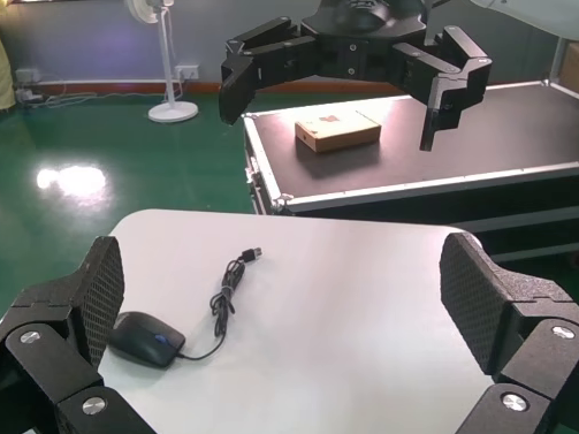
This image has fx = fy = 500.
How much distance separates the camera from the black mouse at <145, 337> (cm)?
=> 58 centimeters
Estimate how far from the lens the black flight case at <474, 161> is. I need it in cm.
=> 159 centimeters
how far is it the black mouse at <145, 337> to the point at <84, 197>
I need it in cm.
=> 227 centimeters
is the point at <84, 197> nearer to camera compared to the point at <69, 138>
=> Yes
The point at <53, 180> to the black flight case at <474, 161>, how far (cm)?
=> 226 centimeters
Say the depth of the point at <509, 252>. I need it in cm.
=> 168 centimeters
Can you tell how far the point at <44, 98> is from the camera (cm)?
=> 382 centimeters
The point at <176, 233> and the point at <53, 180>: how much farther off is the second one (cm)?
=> 198 centimeters
